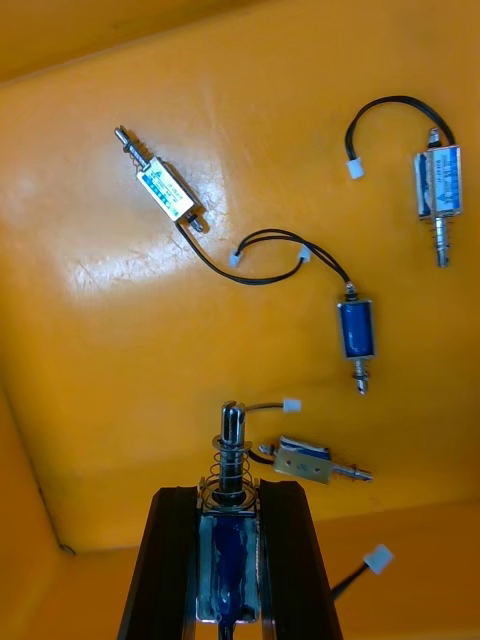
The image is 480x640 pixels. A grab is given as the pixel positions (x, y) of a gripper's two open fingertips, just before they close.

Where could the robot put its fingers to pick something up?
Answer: [[135, 205], [193, 159]]

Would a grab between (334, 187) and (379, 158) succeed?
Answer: Yes

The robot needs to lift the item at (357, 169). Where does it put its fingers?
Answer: [[322, 154], [382, 145]]

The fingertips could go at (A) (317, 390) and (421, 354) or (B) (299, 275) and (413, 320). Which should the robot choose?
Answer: B

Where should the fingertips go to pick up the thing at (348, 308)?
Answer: [[316, 338], [392, 328]]

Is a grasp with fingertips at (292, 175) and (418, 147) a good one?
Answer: No

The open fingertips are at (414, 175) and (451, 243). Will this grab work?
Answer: No

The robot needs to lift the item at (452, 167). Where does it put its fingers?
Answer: [[393, 214], [473, 205]]

